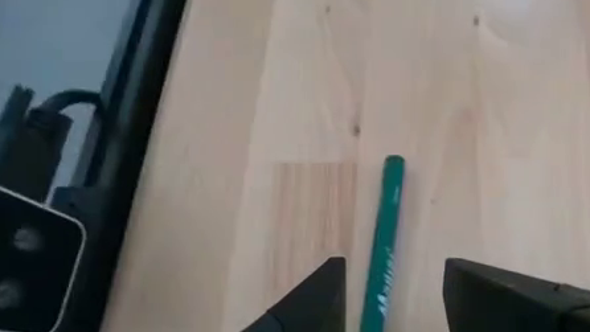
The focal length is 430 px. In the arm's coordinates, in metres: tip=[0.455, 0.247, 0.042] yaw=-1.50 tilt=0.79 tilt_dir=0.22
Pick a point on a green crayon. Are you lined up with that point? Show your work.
Green crayon: pixel (380, 274)
Going straight down, the gripper lands at: (406, 316)
Error right in the image ≈ -0.008 m
Error up in the image ≈ 0.015 m
Image right, in the arm's axes = (cos(yaw), sin(yaw)) = (cos(-1.50), sin(-1.50)) = (0.071, -0.997)
Image up, in the arm's axes = (-sin(yaw), cos(yaw)) = (0.997, 0.071)
Move = error right · image right + error up · image up = -0.008 · (0.071, -0.997) + 0.015 · (0.997, 0.071) = (0.014, 0.009) m
Target = tip + move = (0.455, 0.247) + (0.014, 0.009) = (0.469, 0.256) m
Distance to move = √(0.014² + 0.009²) = 0.017 m
Lined up (within 0.02 m)? 0.017 < 0.02, so yes
